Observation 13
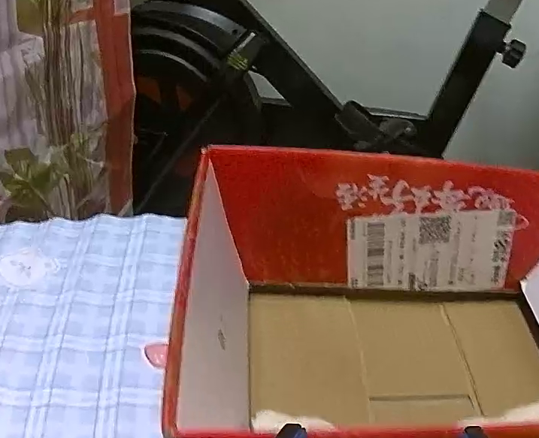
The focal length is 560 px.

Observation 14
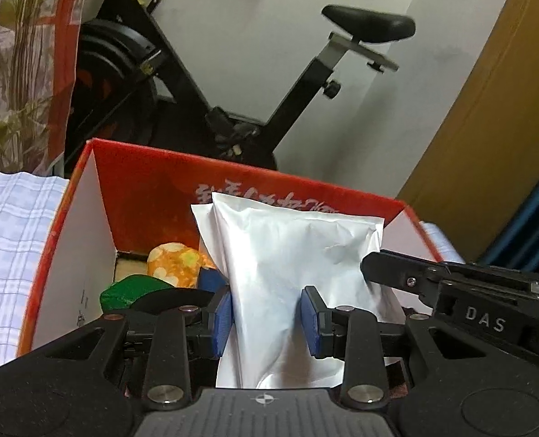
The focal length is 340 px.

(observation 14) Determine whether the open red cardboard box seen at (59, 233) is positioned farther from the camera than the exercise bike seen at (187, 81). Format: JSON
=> {"estimate": false}
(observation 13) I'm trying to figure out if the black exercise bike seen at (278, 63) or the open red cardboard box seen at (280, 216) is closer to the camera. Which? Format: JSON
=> {"estimate": "open red cardboard box"}
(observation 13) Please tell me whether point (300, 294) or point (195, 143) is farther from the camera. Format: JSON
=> {"estimate": "point (195, 143)"}
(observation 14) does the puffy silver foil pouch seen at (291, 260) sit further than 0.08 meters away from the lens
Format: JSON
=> {"estimate": true}
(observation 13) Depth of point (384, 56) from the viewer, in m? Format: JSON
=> {"estimate_m": 1.267}
